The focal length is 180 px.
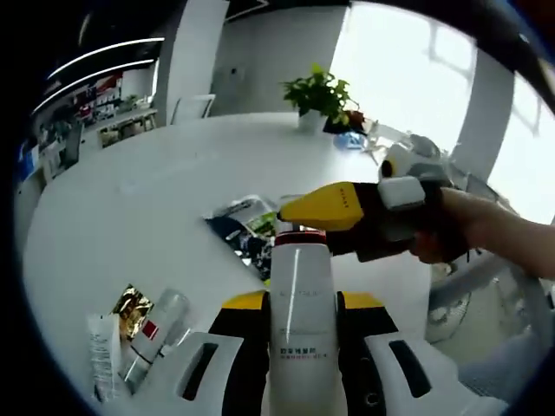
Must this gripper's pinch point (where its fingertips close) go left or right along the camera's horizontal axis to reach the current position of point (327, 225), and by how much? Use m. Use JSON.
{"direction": "right", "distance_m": 0.022}

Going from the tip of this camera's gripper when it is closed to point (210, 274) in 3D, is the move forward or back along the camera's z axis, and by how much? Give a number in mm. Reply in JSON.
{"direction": "forward", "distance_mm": 71}

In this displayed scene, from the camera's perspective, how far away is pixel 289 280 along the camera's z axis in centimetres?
9.6

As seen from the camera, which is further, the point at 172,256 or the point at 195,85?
the point at 195,85

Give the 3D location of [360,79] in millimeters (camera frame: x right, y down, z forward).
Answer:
(751, -1552, 1614)

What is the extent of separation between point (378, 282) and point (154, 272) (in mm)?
299

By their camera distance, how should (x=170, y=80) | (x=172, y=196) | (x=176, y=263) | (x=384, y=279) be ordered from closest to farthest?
(x=176, y=263), (x=384, y=279), (x=172, y=196), (x=170, y=80)

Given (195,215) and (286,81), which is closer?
(195,215)

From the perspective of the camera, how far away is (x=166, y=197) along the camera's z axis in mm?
288

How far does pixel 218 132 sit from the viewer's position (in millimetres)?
662

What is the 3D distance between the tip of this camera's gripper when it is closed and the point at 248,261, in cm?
11.1

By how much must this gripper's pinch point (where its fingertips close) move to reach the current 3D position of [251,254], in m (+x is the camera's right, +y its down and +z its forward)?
(-0.054, 0.002, 0.104)

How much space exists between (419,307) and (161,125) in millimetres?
2941

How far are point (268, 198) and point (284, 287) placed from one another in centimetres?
25.9

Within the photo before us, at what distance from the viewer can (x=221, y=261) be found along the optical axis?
0.214 m

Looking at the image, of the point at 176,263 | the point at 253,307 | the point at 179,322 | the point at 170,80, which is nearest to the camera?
the point at 253,307

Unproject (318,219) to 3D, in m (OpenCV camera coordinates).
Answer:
(0.014, 0.004, 0.108)

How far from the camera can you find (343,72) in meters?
1.651

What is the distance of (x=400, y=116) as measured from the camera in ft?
5.322

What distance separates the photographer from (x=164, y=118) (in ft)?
5.707

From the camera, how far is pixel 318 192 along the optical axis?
0.115 meters

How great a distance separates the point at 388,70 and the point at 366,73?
0.908 ft

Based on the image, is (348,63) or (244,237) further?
(348,63)

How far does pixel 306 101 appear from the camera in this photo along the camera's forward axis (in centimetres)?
75.6

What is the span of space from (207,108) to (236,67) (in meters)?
1.837

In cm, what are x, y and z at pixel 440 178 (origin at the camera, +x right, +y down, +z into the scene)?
(13.8, -3.4, 13.3)

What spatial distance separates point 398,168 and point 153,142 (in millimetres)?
776
